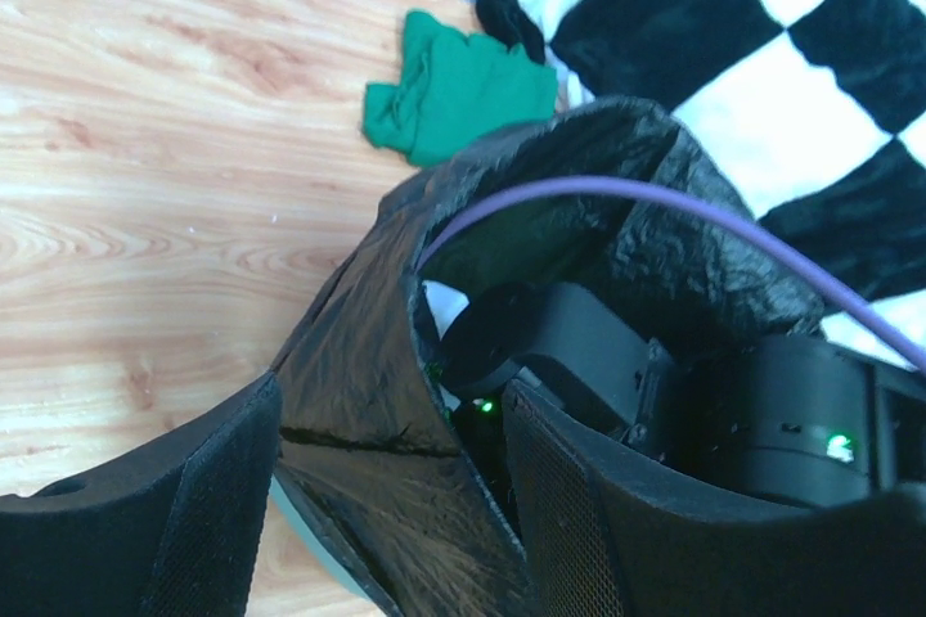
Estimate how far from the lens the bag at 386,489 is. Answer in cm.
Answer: 18.1cm.
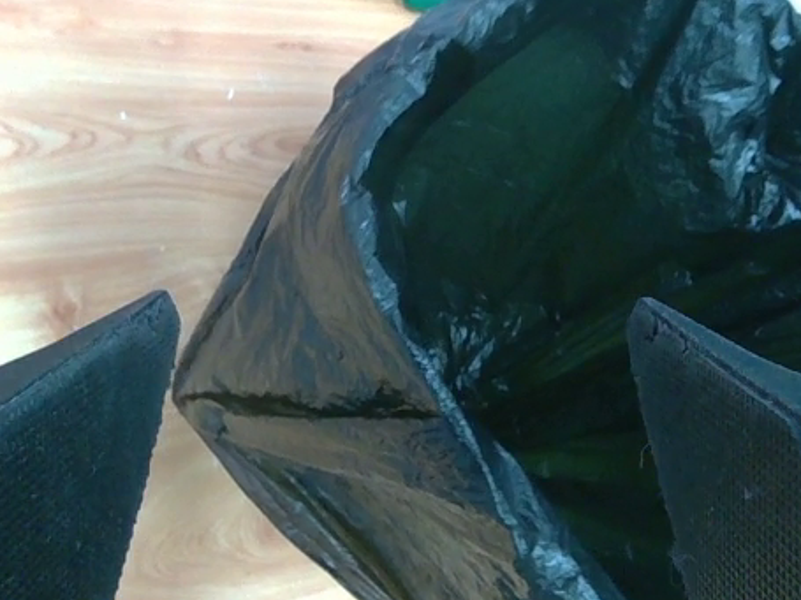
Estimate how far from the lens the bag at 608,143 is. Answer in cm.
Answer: 30.9cm.
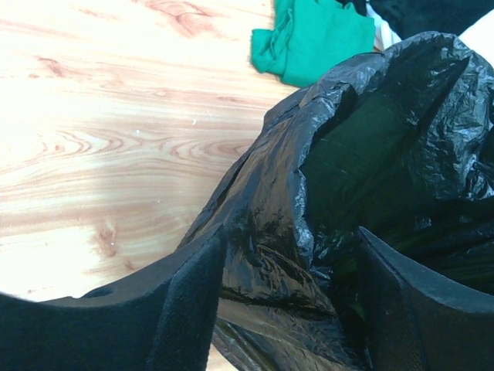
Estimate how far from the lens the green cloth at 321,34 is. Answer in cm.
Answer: 48.6cm.
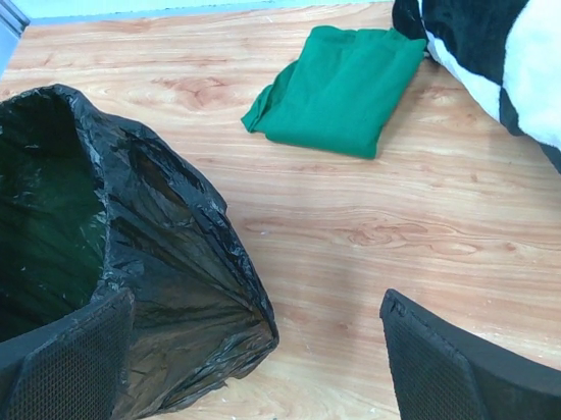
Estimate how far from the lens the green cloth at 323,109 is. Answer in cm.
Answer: 50.8cm.
